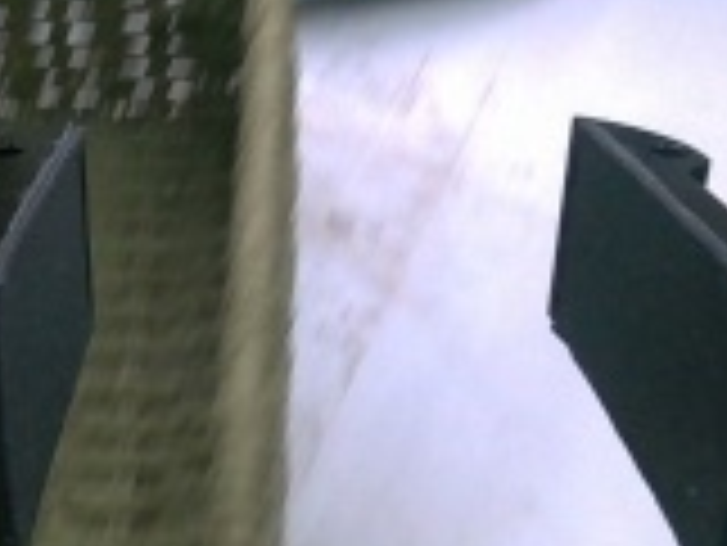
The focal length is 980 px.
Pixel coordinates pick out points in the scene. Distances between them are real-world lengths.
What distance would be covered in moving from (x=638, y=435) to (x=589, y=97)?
235 mm

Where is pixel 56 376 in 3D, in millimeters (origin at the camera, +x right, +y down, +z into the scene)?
(-30, 10, 93)

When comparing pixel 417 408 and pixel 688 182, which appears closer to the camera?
pixel 688 182

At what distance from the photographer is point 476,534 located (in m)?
0.238

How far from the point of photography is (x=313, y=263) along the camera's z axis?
275 millimetres

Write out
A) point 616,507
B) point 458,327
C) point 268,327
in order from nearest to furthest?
point 268,327, point 616,507, point 458,327

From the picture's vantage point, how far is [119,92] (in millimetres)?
283

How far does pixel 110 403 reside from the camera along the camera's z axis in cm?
24.5

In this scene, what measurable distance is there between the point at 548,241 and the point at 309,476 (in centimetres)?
9.9

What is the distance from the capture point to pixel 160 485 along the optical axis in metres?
0.235

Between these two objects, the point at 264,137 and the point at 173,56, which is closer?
the point at 264,137

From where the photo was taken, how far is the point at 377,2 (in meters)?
0.338

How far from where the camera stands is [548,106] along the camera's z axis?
12.47 inches

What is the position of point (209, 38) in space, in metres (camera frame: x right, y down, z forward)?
(-0.044, -0.066, 0.269)

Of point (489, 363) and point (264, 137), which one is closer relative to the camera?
point (264, 137)

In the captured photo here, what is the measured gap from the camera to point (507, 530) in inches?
9.45

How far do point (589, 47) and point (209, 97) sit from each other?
132mm

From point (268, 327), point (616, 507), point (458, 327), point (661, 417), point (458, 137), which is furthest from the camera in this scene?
point (458, 137)

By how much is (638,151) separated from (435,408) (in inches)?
6.29

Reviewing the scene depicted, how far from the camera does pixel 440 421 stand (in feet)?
0.830

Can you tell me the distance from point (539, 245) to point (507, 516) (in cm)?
8.0

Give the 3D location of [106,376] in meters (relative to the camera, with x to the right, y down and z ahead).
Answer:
(-0.066, 0.027, 0.249)

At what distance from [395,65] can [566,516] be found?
152 mm
